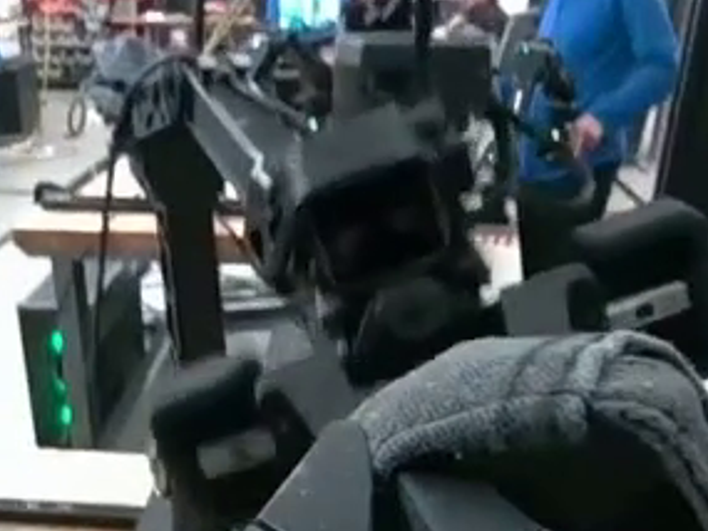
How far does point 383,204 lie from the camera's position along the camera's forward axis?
278mm

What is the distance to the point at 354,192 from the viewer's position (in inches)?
10.79

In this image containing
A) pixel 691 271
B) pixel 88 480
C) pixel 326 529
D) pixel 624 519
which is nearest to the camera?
pixel 326 529

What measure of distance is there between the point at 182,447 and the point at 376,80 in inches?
6.40

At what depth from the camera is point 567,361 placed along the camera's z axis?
0.319 ft

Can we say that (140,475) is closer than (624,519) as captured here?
No

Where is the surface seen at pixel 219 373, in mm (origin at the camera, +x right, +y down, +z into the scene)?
(-47, 38, 277)

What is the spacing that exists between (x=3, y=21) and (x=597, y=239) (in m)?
5.65

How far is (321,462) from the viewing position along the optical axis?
0.09 m

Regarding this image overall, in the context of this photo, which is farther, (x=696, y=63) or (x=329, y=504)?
(x=696, y=63)

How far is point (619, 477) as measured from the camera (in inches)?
3.63

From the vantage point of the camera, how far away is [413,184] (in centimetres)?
27.8

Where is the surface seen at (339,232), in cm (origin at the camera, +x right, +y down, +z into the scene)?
(-0.6, -1.1, 28.0)

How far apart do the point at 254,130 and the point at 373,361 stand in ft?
0.82

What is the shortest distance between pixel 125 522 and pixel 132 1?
4.92m

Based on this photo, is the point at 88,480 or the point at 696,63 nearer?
the point at 696,63

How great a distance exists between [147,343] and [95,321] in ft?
2.23

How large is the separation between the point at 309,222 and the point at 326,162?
22 mm

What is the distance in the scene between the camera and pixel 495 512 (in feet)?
0.26

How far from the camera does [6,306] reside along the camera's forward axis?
344.8 cm

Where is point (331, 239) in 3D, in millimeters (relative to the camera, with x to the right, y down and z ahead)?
(-8, -9, 281)

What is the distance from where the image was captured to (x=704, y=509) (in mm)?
95

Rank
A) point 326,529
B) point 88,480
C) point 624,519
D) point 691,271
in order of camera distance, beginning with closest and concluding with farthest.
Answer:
point 326,529 < point 624,519 < point 691,271 < point 88,480
